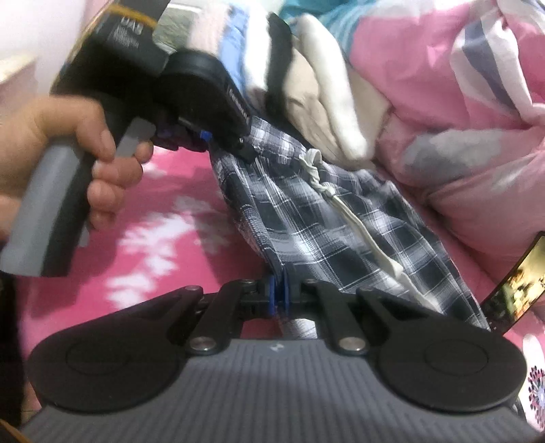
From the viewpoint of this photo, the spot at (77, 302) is 11.2 cm away.
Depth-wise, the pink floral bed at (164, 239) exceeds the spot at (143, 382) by 13.6 cm.
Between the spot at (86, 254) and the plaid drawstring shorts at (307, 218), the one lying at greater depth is the plaid drawstring shorts at (307, 218).
